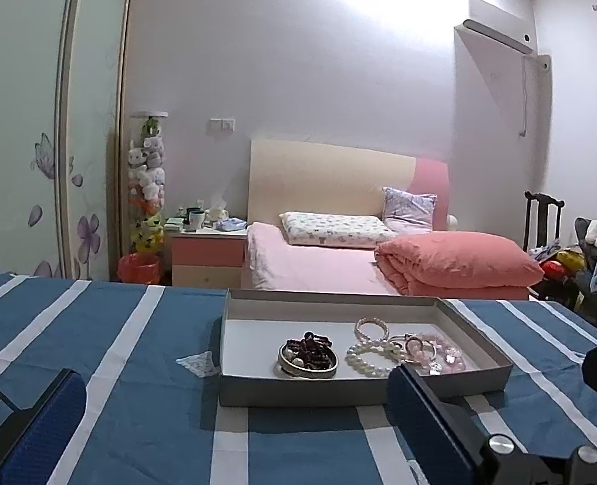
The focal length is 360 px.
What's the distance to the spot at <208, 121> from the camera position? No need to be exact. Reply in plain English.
Maybe 7 ft.

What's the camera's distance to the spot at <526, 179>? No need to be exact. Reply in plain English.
9 ft from the camera.

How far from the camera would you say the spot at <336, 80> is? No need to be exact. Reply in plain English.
I'd say 8 ft.

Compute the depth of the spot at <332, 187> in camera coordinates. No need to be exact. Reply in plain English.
The camera is 8 ft from the spot at <332, 187>.

